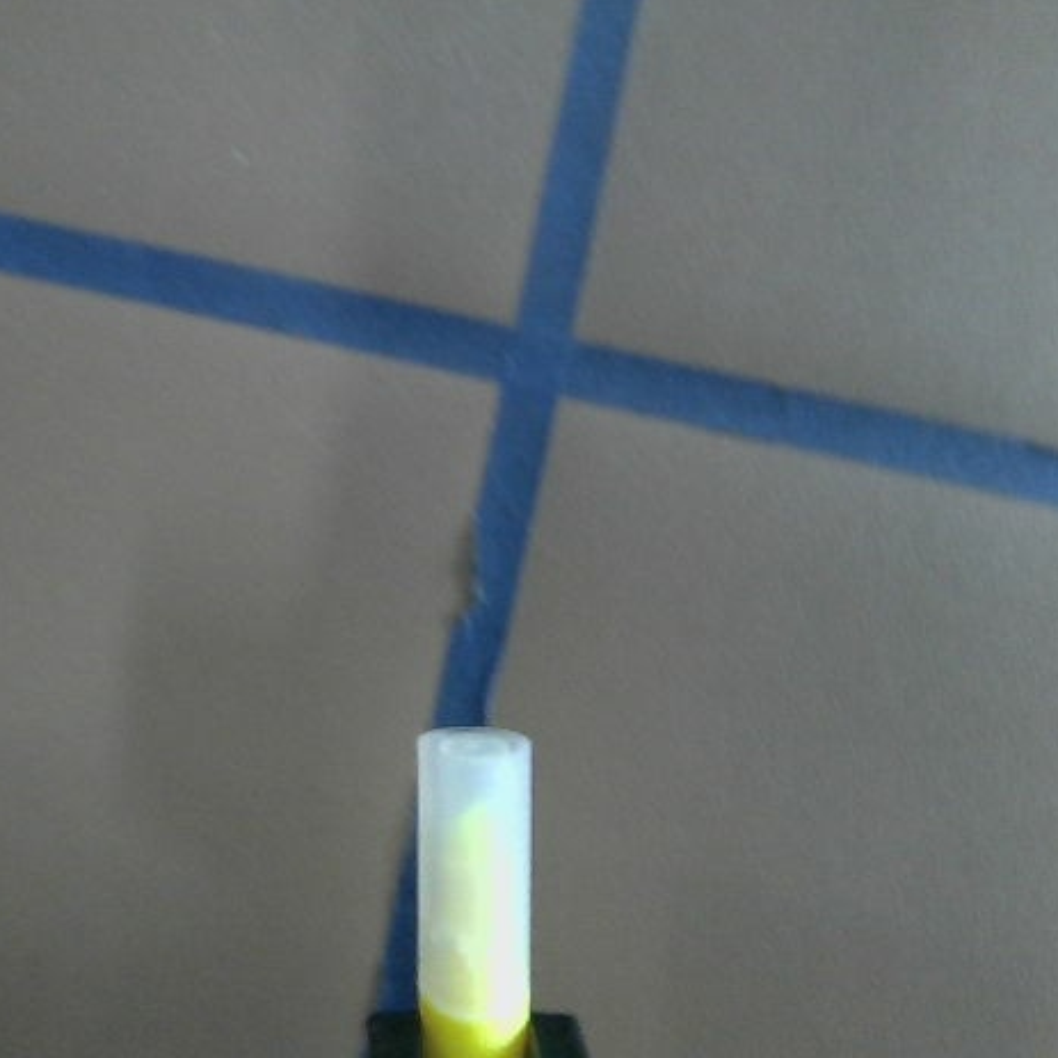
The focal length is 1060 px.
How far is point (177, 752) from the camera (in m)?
0.183
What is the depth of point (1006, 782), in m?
0.183
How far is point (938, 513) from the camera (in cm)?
18.4
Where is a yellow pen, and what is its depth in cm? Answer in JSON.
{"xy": [471, 766], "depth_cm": 13.3}
